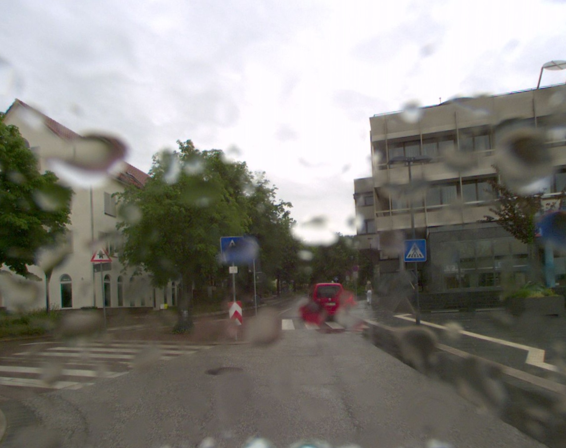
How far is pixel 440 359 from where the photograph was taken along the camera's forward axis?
29.1ft

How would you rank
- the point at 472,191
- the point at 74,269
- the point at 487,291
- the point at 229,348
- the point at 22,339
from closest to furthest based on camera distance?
the point at 229,348 → the point at 22,339 → the point at 487,291 → the point at 74,269 → the point at 472,191

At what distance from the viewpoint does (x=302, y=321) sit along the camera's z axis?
20.2m

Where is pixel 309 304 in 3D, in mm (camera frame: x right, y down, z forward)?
(1306, 3994, 21143)

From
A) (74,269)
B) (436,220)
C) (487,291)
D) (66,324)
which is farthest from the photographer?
(436,220)

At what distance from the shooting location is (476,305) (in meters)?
20.4

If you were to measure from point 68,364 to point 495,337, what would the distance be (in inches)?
430

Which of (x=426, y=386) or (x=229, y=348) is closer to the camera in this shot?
(x=426, y=386)

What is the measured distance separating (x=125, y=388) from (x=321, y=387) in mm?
3254

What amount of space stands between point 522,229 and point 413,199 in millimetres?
20702

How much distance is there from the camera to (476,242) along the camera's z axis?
27.1 metres

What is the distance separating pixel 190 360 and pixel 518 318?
1348cm

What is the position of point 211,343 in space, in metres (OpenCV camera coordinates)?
(-2.25, 3.67, 13.06)

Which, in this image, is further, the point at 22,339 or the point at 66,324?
the point at 66,324

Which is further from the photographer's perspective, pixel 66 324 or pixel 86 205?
pixel 86 205

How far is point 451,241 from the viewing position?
1071 inches

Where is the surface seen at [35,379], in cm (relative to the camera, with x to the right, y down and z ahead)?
(-488, 301, 810)

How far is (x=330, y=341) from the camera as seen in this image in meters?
12.5

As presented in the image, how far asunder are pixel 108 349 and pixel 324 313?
10269mm

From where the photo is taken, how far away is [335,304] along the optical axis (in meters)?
19.6

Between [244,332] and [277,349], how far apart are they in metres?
4.73

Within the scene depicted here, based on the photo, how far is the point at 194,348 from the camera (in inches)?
459

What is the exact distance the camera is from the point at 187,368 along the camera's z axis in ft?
27.8
